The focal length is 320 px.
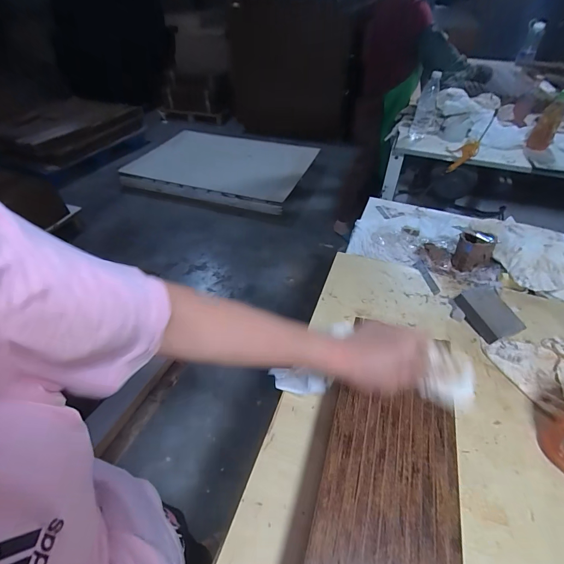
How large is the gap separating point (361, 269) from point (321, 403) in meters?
0.315

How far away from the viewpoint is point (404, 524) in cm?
30.7

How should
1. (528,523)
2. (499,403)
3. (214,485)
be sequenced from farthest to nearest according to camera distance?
(214,485)
(499,403)
(528,523)

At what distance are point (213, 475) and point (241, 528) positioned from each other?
0.903 meters

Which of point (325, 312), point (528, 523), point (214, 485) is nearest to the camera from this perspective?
point (528, 523)

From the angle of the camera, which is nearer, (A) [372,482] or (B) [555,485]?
(A) [372,482]

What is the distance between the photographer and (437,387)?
1.298ft

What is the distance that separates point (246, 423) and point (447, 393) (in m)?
1.025

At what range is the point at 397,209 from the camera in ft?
2.921

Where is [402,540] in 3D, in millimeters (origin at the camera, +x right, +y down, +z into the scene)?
(111, 239, 299)

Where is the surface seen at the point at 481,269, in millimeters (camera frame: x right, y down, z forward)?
(423, -26, 689)

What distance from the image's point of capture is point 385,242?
77.6 cm

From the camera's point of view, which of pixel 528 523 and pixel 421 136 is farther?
pixel 421 136

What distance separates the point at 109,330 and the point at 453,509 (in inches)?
14.18

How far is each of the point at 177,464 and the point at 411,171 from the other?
1610 mm

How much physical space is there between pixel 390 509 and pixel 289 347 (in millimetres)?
184

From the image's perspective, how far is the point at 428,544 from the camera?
0.298 metres

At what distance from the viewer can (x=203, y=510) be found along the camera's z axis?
1.075m

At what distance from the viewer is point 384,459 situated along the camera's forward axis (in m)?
0.349

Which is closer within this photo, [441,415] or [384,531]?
[384,531]

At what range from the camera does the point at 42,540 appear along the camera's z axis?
0.556 ft

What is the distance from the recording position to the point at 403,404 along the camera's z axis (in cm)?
39.0

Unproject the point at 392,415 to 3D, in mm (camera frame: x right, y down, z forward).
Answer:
(131, 157, 382)
